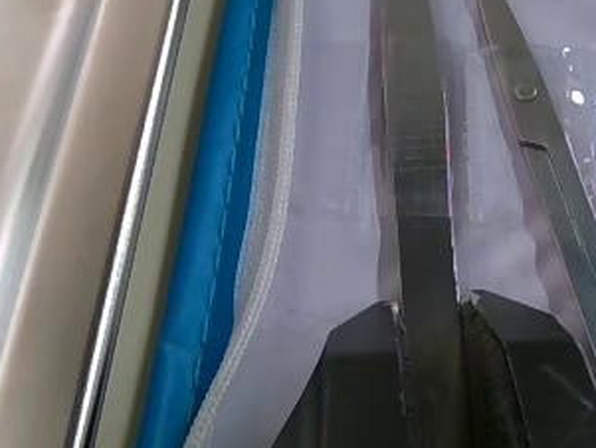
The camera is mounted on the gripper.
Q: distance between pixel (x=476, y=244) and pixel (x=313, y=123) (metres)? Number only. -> 0.032
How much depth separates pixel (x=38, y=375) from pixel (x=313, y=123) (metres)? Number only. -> 0.028
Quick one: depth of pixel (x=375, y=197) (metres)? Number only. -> 0.114
